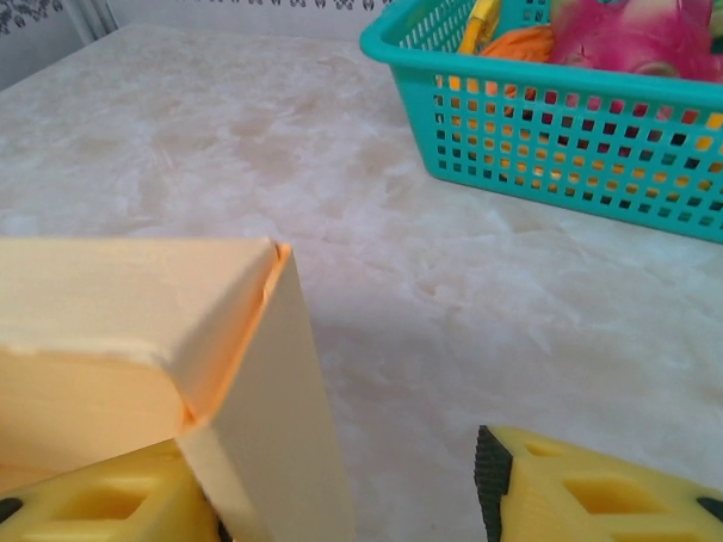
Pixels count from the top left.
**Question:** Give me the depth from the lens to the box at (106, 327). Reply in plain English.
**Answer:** That's 6.2 centimetres.

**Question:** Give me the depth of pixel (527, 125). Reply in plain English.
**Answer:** That's 26.6 centimetres.

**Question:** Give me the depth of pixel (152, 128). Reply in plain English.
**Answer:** That's 44.3 centimetres.

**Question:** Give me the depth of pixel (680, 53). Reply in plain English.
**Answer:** That's 26.6 centimetres.

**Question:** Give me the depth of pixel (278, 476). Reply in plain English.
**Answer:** That's 8.9 centimetres.

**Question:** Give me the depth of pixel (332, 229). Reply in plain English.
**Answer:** That's 32.0 centimetres.

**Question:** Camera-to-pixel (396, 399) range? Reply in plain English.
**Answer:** Maybe 23.0 centimetres.

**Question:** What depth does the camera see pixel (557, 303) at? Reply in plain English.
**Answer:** Close to 26.1 centimetres.

